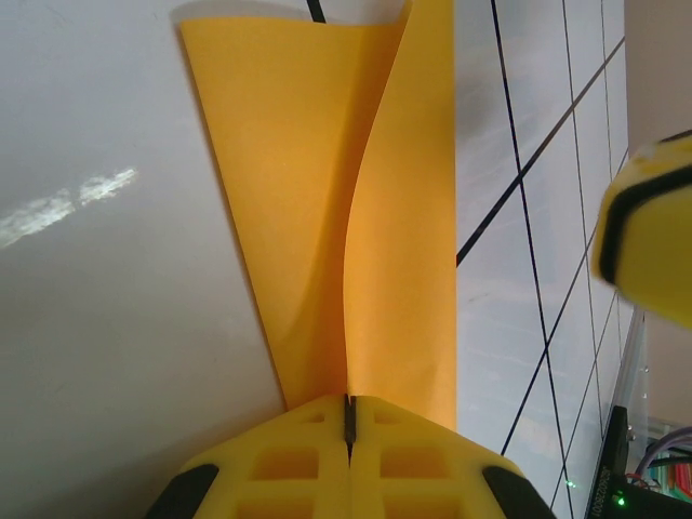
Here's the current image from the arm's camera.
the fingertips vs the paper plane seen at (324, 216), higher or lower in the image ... lower
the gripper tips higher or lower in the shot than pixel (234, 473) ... higher
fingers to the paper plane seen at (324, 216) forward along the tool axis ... 1.8 cm
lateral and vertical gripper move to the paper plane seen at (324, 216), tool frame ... left: 0.6 cm; up: 4.0 cm
